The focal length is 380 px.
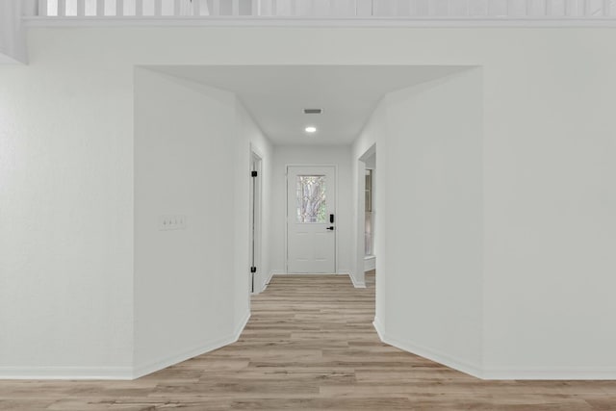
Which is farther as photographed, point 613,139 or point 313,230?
point 313,230

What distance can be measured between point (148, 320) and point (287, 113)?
99.8 inches

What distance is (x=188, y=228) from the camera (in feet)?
10.4

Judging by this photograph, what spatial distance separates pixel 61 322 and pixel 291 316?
7.32 ft

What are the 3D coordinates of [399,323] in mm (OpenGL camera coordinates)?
(813, -1048, -3393)

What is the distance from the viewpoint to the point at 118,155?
280 centimetres

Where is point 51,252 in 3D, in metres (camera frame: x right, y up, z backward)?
(-1.87, -0.34, -2.80)

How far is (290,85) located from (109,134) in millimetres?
1473

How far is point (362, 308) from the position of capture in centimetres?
462

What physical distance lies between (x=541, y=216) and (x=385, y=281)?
139 cm

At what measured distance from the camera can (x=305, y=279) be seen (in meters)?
6.38

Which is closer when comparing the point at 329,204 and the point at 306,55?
the point at 306,55

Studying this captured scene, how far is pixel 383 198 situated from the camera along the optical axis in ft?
11.9

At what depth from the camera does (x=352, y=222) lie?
22.0ft

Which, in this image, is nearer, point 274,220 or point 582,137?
point 582,137

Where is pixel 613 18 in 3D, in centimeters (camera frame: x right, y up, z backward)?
(218, 133, -273)

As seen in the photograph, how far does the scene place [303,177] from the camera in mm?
6863

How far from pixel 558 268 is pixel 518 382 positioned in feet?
2.88

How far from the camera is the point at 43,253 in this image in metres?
2.80

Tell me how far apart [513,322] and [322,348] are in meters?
1.52

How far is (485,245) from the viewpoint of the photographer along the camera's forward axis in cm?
281
